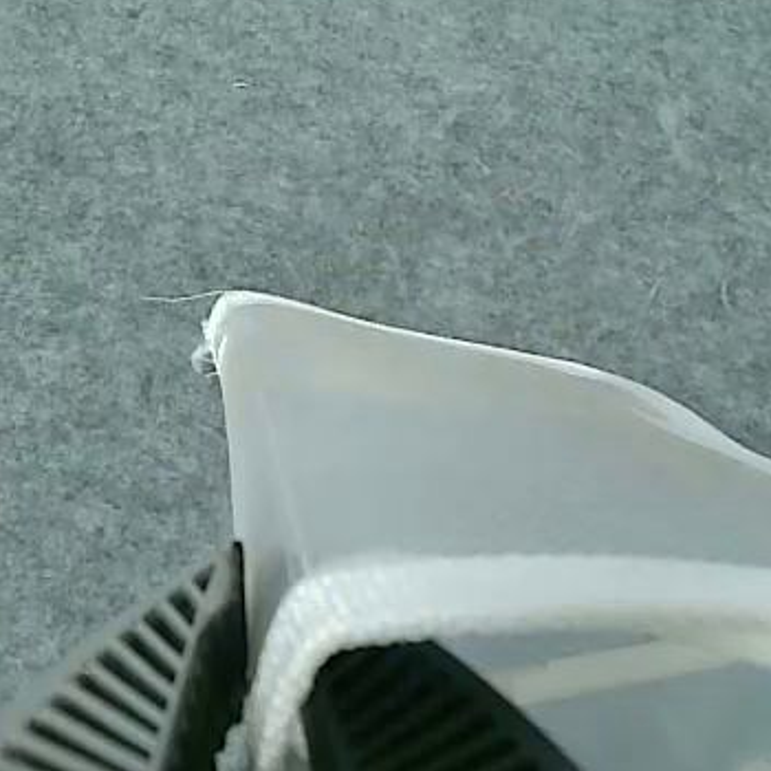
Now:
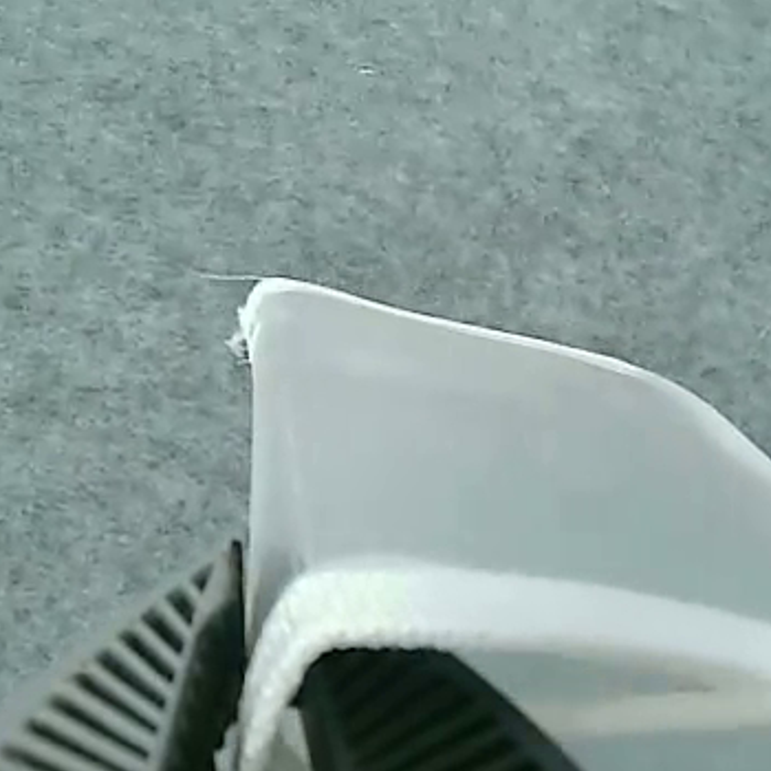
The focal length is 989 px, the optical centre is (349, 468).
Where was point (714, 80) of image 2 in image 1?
[581, 49]
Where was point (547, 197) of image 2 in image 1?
[430, 184]
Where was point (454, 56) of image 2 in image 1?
[325, 58]
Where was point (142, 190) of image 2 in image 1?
[28, 229]
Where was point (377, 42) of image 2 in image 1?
[246, 54]
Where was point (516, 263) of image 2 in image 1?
[406, 252]
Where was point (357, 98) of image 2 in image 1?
[234, 111]
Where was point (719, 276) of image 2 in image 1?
[606, 239]
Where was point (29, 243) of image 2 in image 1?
out of view
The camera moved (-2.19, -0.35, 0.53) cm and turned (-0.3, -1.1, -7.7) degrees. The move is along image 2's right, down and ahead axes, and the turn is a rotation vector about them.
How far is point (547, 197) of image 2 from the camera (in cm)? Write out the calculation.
Same point in image 1: (430, 184)
Lens distortion: small
Corrected for the turn = (430, 184) rotated by (0.3, 1.1, 7.7) degrees = (487, 193)
Shift in x = 487 - 547 = -60 px
Pixels from centre = 487 - 349 = 138 px
Depth = (focal length · move right - pixels from centre · move ahead) / shift = (989 · (-2.19) - 138 · 0.53) / (-60) = (-2165.91 - 73.14) / (-60) = -2239.05 / (-60) = 37.3 cm
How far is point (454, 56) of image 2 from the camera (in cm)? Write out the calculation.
Same point in image 1: (325, 58)
Lens distortion: small
Corrected for the turn = (325, 58) rotated by (0.3, 1.1, 7.7) degrees = (400, 54)
Shift in x = 400 - 454 = -54 px
Pixels from centre = 400 - 349 = 51 px
Depth = (focal length · move right - pixels from centre · move ahead) / shift = (989 · (-2.19) - 51 · 0.53) / (-54) = (-2165.91 - 27.03) / (-54) = -2192.94 / (-54) = 40.6 cm
